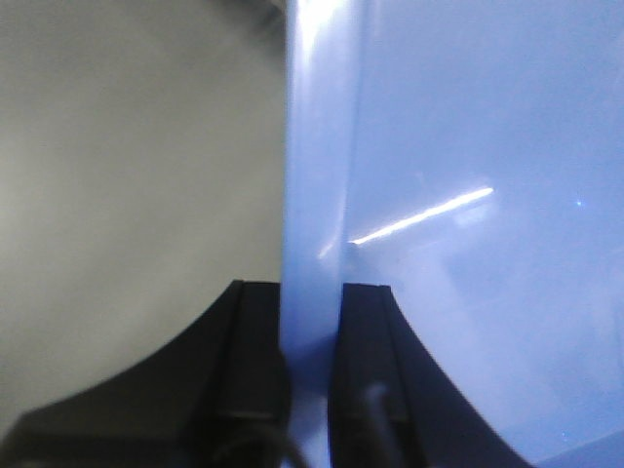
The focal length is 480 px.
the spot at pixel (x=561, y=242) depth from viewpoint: 185 millimeters
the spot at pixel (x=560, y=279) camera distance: 192 millimeters
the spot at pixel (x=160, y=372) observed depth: 73 millimeters
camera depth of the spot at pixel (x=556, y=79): 162 millimeters
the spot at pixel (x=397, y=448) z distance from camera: 67 millimeters
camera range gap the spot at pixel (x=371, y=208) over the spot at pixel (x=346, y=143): 85 millimeters
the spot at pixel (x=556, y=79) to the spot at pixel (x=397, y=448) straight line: 142 millimeters
